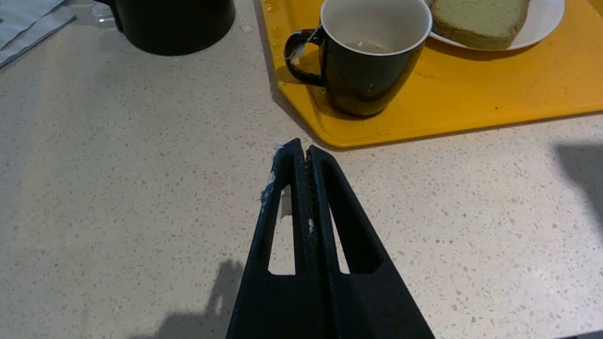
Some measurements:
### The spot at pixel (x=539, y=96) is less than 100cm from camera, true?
Yes.

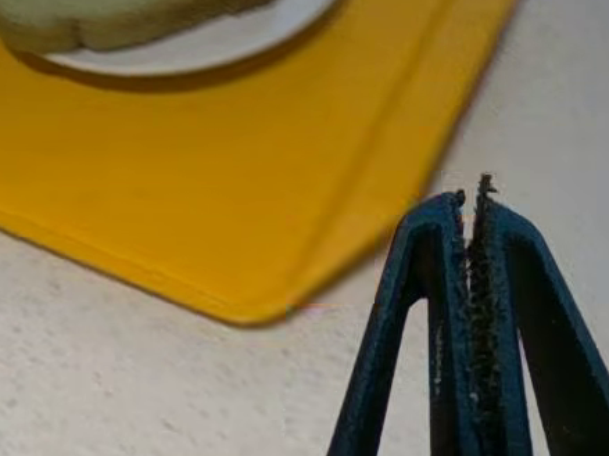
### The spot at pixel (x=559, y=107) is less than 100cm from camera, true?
Yes.

